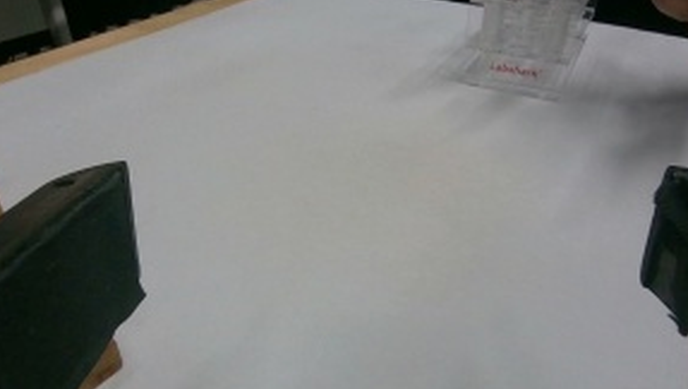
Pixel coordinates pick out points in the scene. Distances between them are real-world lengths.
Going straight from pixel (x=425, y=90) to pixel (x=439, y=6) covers 24.5 cm.
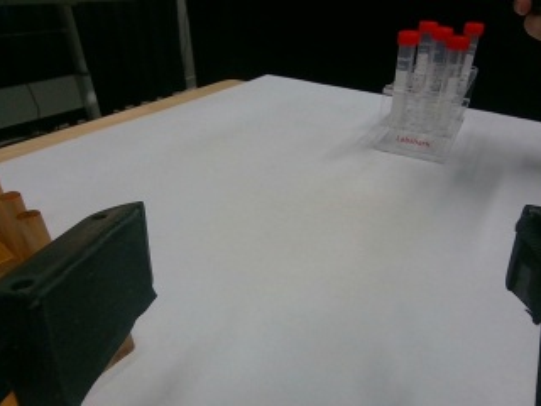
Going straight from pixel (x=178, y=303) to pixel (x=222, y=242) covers 6.4 cm.
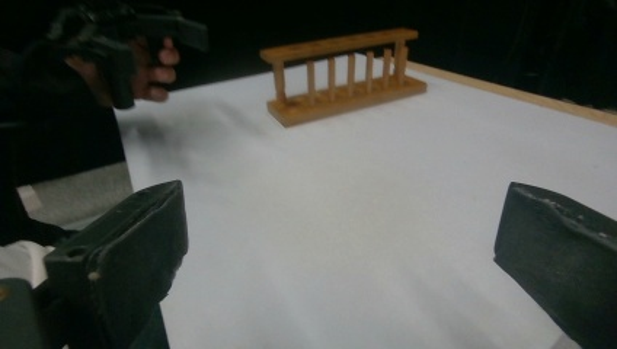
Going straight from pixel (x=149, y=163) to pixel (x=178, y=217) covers 30.5 cm.
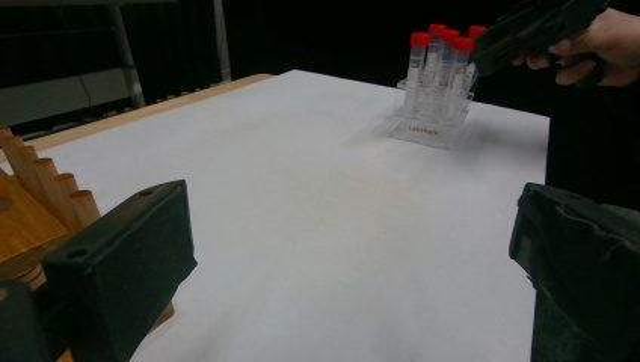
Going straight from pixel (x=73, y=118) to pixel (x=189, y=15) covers 104.0 cm.
